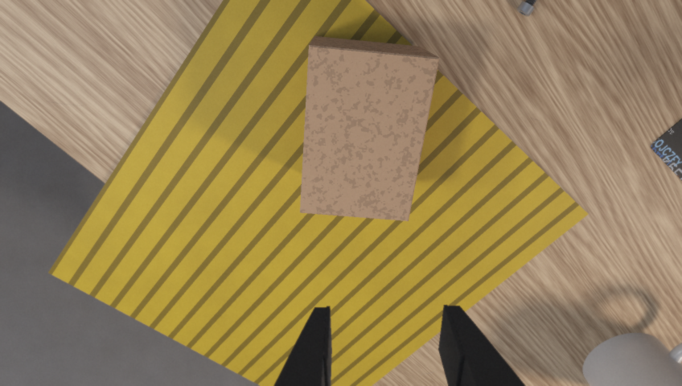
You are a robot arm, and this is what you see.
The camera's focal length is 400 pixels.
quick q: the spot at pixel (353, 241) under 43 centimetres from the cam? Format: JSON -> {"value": true}
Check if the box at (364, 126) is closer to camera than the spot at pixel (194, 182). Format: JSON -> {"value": true}
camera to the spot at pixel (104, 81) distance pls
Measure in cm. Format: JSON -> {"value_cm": 28.0}
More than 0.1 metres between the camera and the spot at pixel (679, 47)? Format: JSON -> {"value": true}
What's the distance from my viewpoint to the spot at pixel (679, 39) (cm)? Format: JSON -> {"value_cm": 27.0}
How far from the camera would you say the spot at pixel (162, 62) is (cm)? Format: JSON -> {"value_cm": 27.4}
